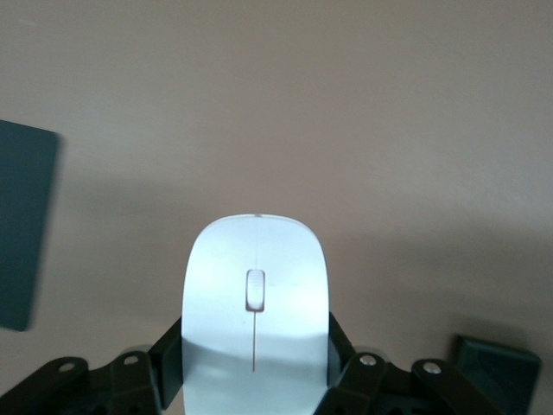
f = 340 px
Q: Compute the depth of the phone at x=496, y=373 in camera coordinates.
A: approx. 0.303 meters
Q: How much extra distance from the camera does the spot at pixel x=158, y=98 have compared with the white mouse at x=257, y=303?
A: approx. 0.194 meters
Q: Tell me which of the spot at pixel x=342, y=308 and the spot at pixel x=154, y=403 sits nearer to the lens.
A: the spot at pixel x=154, y=403
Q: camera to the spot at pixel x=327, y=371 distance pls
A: approx. 0.132 meters
